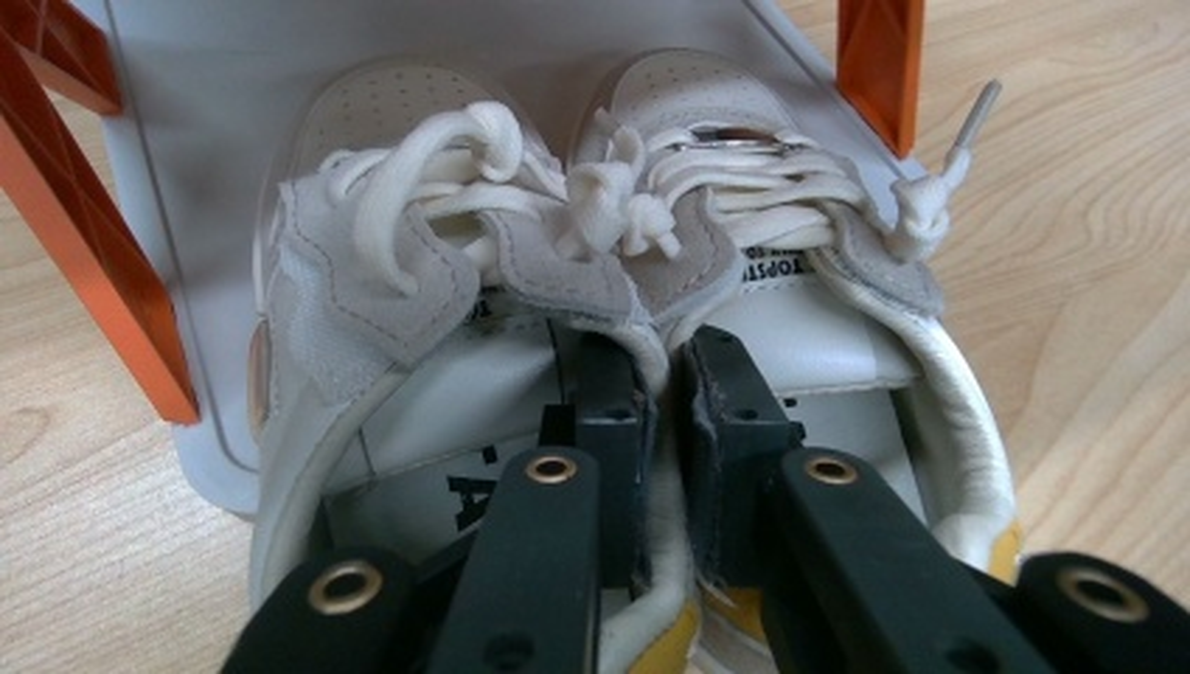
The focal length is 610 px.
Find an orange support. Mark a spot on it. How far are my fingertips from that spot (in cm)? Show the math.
Where the fingertips would meet: at (647, 377), depth ≈ 11.4 cm
Orange support: at (882, 108), depth ≈ 21.3 cm
Forward = object depth - fingertip depth = 21.3 - 11.4 = 9.9 cm
Right of the fingertips ≈ 9.1 cm
Down from the fingertips ≈ -8.8 cm
Total distance = √(forward² + right² + down²) = √(9.9² + 9.1² + (-8.8)²) = 16.1 cm
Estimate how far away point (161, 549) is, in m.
0.14
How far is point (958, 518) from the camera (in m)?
0.10
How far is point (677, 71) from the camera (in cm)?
14.8
